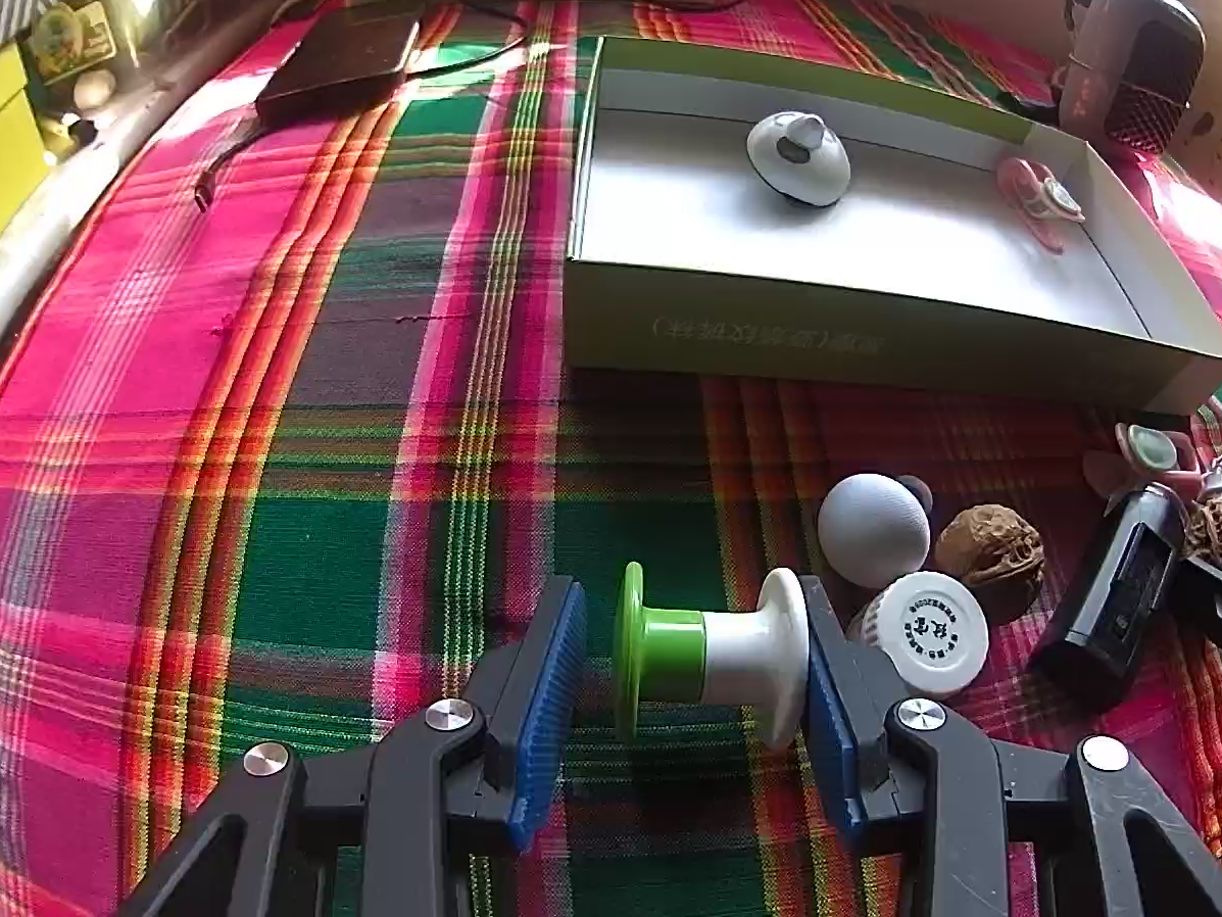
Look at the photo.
If objects were handed over in order from the top of the image to the bottom, which of the white ball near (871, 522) or the white round gadget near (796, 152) would be handed over first?

the white round gadget

Say the white round gadget is blown rightward. Does it drift toward the edge or the middle of the image?

the edge

If the image were flipped top to bottom before planning, on which side, left or right, would the white round gadget appear?

right

To protect a centred gripper from the white ball, on which side should a bumper pad go, right or left?

right

